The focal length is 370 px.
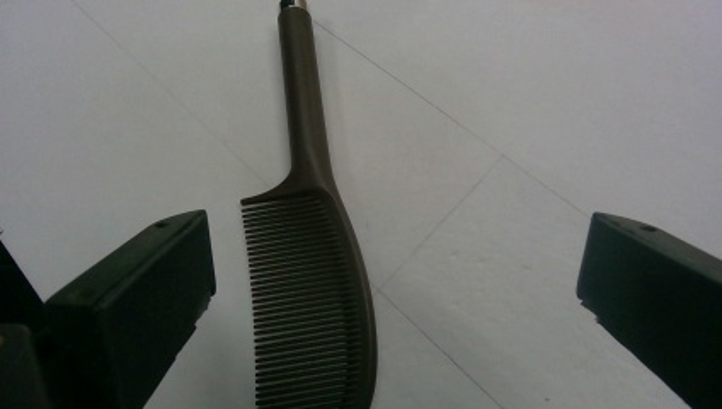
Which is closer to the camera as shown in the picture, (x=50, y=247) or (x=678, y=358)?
(x=678, y=358)

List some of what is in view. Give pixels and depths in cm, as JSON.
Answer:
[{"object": "long thin handle", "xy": [305, 101], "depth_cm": 18.7}]

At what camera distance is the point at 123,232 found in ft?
0.591

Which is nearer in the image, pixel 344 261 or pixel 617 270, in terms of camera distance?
pixel 617 270

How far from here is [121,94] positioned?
0.211 metres

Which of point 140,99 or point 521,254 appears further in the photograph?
point 140,99

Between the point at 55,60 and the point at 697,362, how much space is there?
31.1cm

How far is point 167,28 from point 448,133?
0.605 ft

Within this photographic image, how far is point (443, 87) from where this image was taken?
204 millimetres

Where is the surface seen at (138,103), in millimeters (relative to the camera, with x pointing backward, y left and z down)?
(-208, 125, -57)

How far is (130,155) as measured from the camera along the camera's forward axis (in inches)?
7.70

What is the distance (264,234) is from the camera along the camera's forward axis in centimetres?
17.5

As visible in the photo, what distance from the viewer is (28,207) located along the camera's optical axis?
187 mm

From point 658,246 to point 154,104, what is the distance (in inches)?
9.06

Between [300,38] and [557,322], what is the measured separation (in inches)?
7.32

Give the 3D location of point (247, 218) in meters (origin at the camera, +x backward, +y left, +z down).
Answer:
(-0.178, 0.054, 0.007)

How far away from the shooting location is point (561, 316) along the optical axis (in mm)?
159

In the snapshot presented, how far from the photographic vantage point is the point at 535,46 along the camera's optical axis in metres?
0.213
